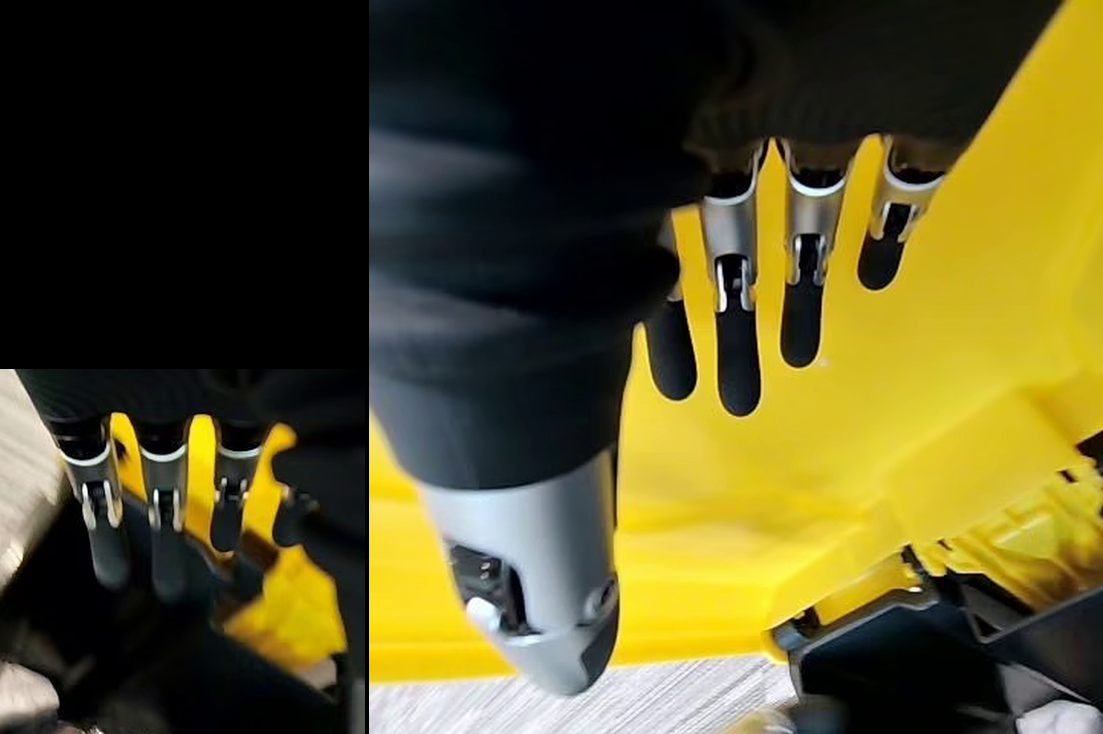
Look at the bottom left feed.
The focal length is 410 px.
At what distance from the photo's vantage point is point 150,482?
0.152m

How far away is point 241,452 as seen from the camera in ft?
0.488

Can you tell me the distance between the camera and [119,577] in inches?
6.74

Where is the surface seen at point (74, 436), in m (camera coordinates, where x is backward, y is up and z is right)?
(-0.119, 0.030, -0.028)

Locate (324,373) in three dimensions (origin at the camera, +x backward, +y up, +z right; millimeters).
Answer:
(-55, 23, 19)

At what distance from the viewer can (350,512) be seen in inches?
2.44

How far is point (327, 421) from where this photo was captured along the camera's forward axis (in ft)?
0.192

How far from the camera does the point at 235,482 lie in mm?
159

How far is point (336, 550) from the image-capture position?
67mm

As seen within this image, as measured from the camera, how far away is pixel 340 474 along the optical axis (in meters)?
0.059

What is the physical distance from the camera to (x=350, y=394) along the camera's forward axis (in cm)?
5.4

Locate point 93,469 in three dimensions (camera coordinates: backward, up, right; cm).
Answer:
(-13.9, 2.5, -2.7)
